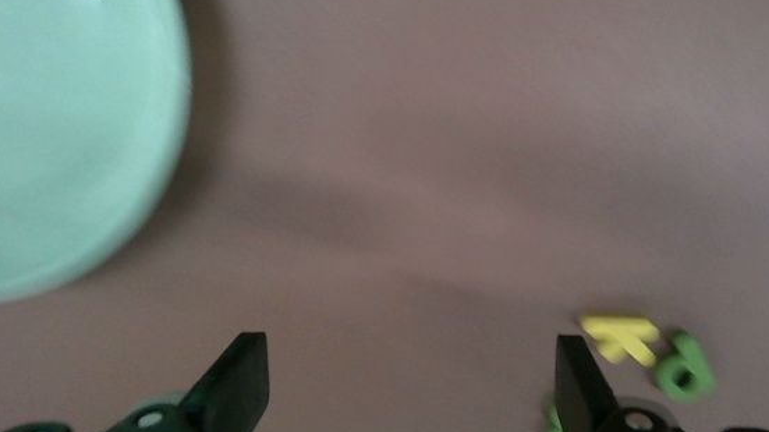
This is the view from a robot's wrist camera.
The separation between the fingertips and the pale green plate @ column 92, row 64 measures 18.1 cm.
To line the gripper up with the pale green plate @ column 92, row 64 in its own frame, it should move 13.6 cm to the left and 9.8 cm up.
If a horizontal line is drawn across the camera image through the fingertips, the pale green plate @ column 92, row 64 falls above it.
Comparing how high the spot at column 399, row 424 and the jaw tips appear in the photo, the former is lower.
